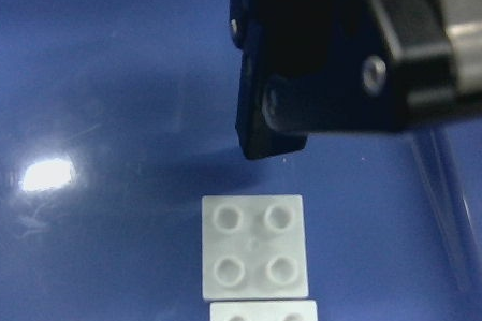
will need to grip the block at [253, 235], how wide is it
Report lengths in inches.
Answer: About 1.2 inches.
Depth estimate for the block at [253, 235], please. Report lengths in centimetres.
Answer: The depth is 15.5 centimetres.
